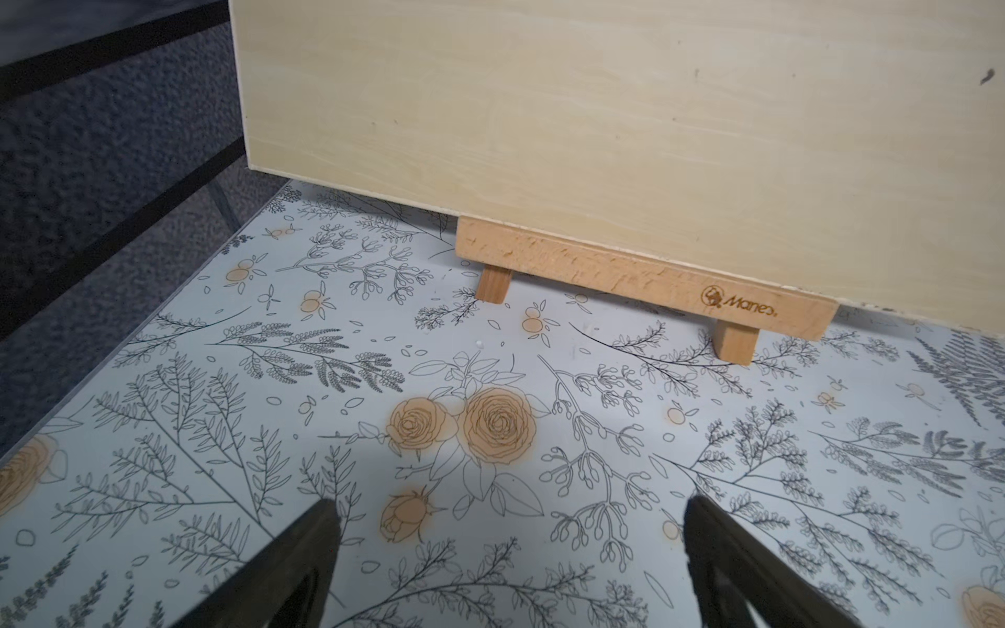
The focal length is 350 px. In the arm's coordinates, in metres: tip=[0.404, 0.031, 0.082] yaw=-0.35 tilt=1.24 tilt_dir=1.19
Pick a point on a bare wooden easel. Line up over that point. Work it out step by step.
Bare wooden easel: at (748, 306)
Going straight down, the gripper lands at: (497, 566)
Gap right in the picture ≈ 0.120 m
Gap up in the picture ≈ 0.092 m
Picture right, in the arm's axes = (cos(yaw), sin(yaw)) = (cos(-0.35), sin(-0.35)) = (0.939, -0.343)
Picture up, in the arm's axes = (-sin(yaw), cos(yaw)) = (0.343, 0.939)
Move = gap right × picture right + gap up × picture up = 0.120 × (0.939, -0.343) + 0.092 × (0.343, 0.939) = (0.144, 0.045) m
Goal = tip + move = (0.404, 0.031) + (0.144, 0.045) = (0.548, 0.076) m
Length of the move = √(0.144² + 0.045²) = 0.151 m
Already lined up (within 0.02 m)? 0.151 ≥ 0.02, so no
